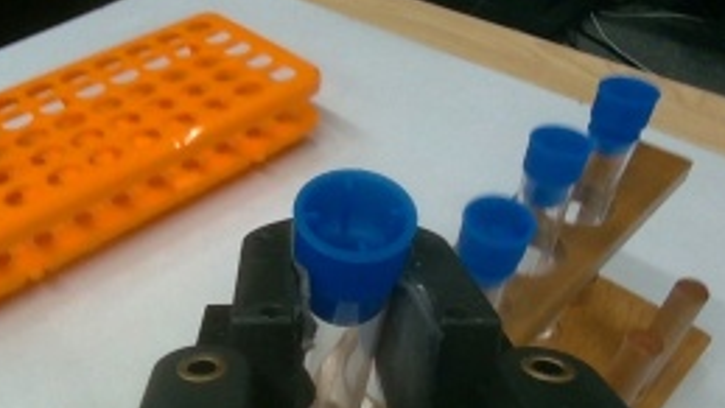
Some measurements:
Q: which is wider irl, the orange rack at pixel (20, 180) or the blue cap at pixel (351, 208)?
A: the orange rack
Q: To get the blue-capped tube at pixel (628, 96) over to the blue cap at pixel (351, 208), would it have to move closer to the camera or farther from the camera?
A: closer
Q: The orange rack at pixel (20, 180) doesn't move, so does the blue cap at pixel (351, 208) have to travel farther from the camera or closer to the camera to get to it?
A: farther
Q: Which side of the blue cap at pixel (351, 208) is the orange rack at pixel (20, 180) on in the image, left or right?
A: left
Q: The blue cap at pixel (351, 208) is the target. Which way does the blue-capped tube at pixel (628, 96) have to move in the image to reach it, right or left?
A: left
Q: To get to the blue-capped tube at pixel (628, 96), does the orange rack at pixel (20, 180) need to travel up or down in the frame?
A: up
